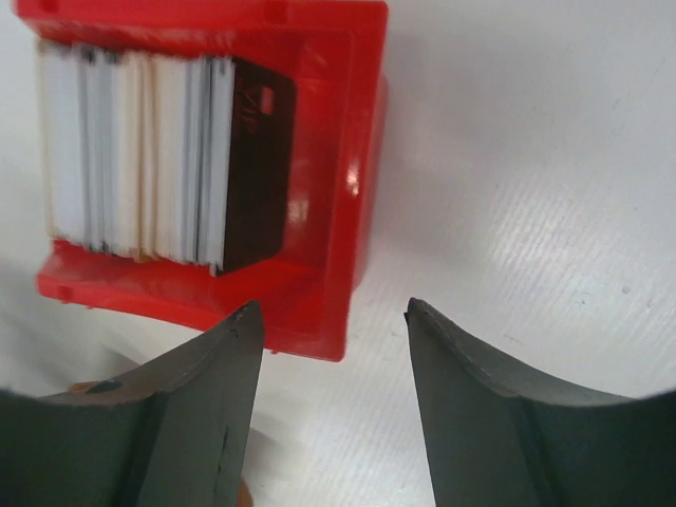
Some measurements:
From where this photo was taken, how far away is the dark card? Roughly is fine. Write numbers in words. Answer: Nineteen centimetres.
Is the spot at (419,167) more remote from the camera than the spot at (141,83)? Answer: Yes.
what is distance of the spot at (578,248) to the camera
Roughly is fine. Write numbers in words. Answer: Nineteen centimetres.
